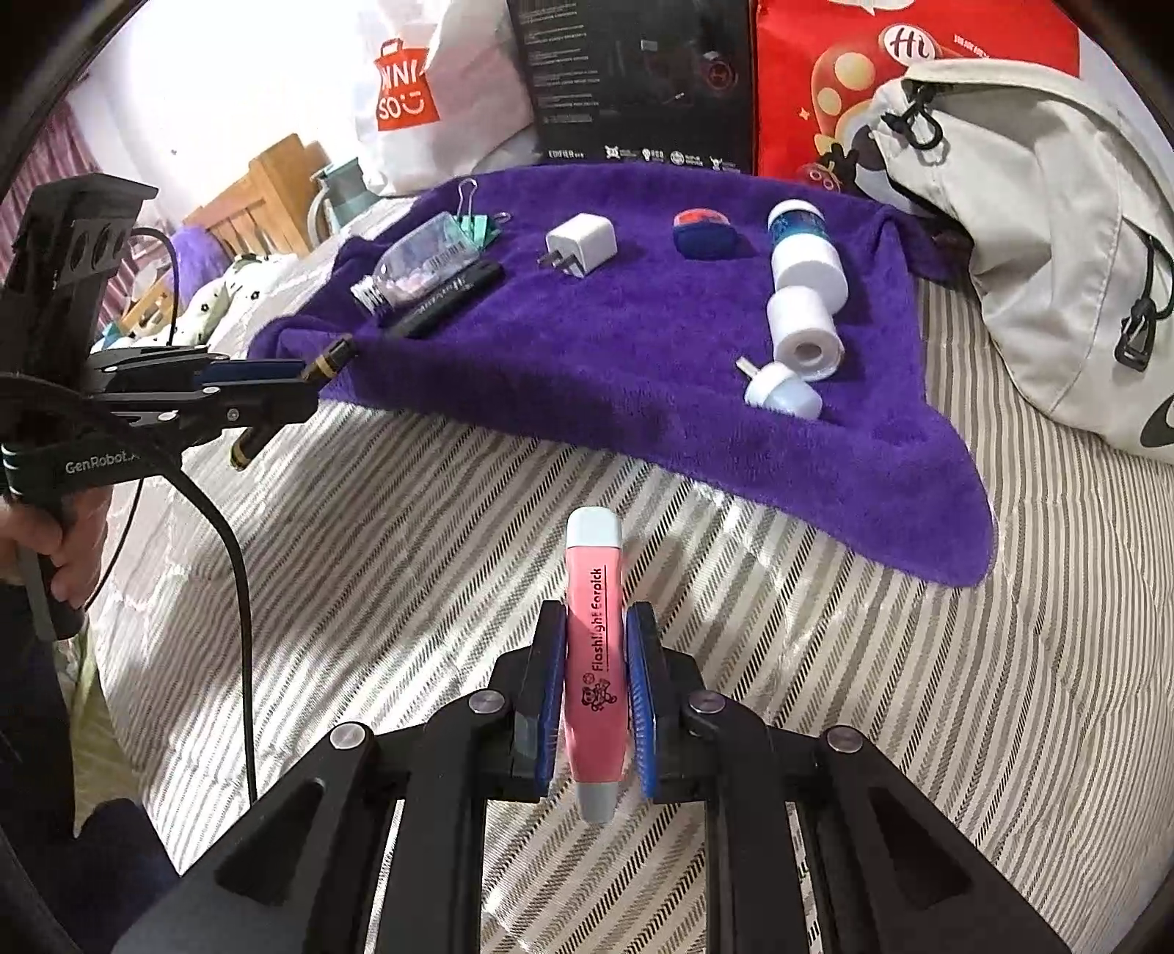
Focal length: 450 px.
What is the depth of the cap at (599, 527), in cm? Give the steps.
Physical span ≈ 1.6 cm
Opposite edges: (567, 527), (622, 527)
Span in pixels = 622 − 567 = 55 px
Distance = focal length × physical span ÷ span in pixels = 450 × 1.6 ÷ 55 = 13.1 cm
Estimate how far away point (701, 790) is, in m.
0.065
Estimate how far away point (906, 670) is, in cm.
11.4
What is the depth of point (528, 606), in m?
0.147
